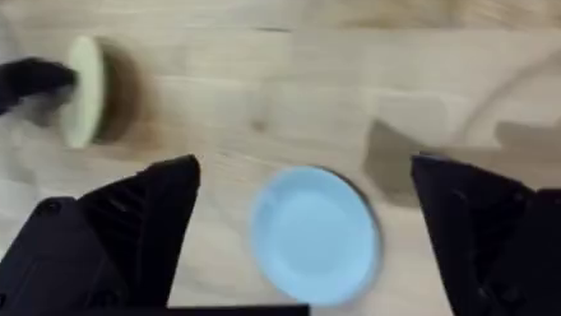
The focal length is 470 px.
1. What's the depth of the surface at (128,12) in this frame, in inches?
18.6 inches or so.
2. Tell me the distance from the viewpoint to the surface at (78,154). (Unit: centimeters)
Approximately 52.6 centimeters.
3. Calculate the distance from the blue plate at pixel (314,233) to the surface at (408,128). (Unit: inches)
4.7 inches
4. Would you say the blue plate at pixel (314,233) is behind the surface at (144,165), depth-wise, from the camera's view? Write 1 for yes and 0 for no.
0
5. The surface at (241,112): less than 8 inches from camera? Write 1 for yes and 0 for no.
0
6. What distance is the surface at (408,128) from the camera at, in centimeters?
It's 35.4 centimeters away.
